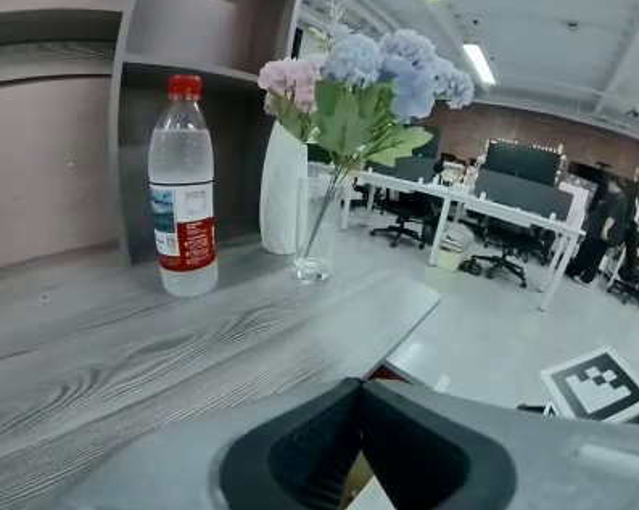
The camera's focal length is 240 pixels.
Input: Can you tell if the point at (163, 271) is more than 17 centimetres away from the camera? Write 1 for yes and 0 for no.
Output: 1
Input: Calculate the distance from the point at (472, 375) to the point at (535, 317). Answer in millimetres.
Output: 1042
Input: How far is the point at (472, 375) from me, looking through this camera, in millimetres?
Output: 974
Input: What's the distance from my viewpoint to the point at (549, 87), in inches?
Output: 93.2
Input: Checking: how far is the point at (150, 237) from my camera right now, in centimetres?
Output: 41.3
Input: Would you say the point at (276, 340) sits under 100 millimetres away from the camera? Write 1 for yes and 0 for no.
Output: 0
